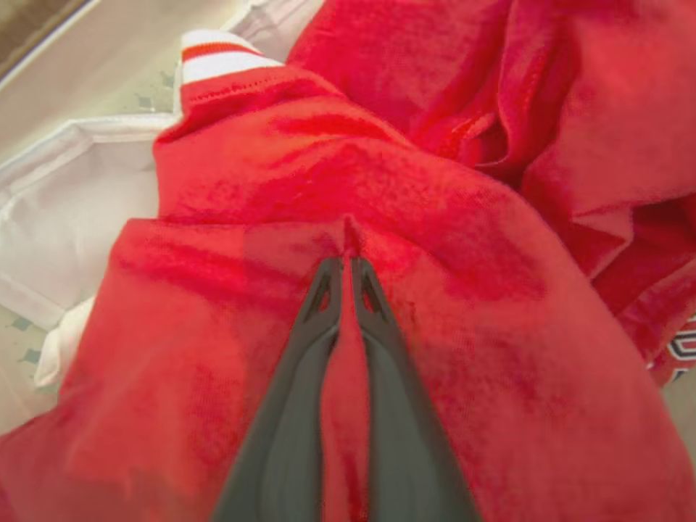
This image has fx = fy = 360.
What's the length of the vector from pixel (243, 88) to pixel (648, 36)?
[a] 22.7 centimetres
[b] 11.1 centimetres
b
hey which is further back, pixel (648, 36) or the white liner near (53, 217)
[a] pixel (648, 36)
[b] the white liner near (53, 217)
b
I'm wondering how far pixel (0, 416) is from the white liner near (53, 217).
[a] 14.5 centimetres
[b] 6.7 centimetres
b
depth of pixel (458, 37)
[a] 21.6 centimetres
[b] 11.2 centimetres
b
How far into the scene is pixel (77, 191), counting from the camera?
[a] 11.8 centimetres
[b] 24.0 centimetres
a
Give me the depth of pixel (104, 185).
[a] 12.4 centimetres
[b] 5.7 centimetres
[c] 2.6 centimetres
a
